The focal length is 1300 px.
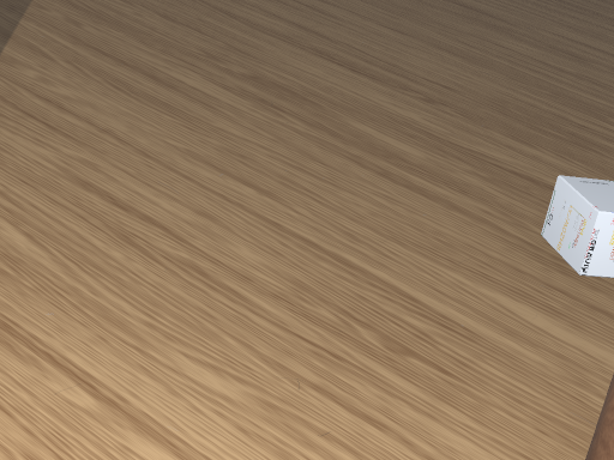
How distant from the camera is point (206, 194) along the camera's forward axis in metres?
0.68

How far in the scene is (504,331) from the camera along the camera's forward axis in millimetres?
600

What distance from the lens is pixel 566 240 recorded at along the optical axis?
0.70 meters

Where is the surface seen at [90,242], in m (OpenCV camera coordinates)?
(-0.099, 0.006, 0.597)

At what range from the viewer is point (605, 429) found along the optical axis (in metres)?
0.45

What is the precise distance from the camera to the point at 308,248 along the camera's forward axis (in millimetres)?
642

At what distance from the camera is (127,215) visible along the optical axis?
63.5 cm

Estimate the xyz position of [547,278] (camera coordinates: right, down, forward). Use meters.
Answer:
(0.124, 0.025, 0.669)

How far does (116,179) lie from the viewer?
0.68 meters

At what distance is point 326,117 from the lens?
0.84 metres

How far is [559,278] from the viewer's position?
67.2 cm
